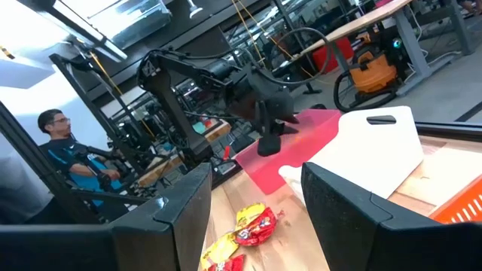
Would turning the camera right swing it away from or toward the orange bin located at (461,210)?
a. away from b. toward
b

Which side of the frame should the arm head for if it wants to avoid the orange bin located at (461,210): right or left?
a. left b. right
a

